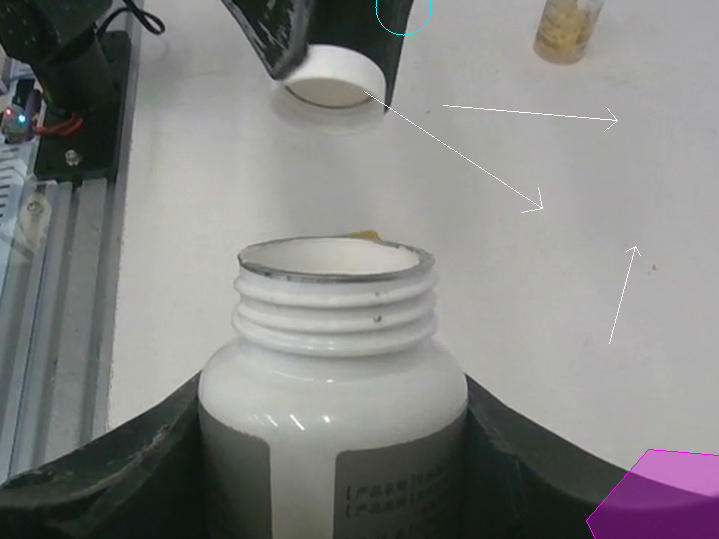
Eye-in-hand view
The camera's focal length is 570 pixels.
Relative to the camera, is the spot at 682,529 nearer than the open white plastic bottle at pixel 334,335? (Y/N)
Y
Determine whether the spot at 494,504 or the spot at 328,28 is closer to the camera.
spot at 494,504
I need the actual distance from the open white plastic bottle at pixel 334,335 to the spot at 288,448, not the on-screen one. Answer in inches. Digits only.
0.7
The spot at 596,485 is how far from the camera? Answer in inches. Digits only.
2.8
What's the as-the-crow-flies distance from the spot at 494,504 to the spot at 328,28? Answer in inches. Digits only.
7.7
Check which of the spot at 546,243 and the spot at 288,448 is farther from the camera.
spot at 546,243
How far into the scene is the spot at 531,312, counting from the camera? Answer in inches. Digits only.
16.6
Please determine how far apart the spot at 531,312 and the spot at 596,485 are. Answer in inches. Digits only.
14.3
